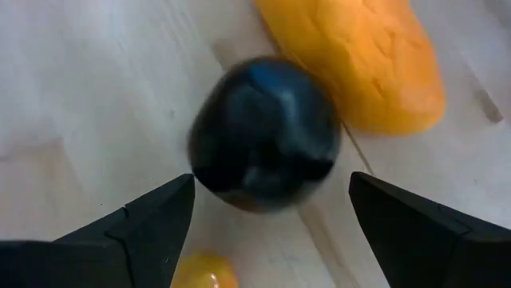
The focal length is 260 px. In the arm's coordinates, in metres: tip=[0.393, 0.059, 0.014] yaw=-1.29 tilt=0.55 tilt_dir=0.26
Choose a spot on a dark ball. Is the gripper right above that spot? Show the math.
Dark ball: at (263, 144)
Going straight down, the gripper lands at: (280, 187)
Gap right in the picture ~ -0.008 m
Gap up in the picture ~ 0.014 m
Picture right, in the arm's axes = (cos(yaw), sin(yaw)) = (cos(-1.29), sin(-1.29)) = (0.277, -0.961)
Picture up, in the arm's axes = (-sin(yaw), cos(yaw)) = (0.961, 0.277)
Move = gap right * picture right + gap up * picture up = -0.008 * (0.277, -0.961) + 0.014 * (0.961, 0.277) = (0.011, 0.012) m
Goal = tip + move = (0.393, 0.059) + (0.011, 0.012) = (0.404, 0.071) m
Distance to move = sqrt(0.011**2 + 0.012**2) = 0.016 m
Lined up (within 0.02 m)? 0.016 < 0.02, so yes
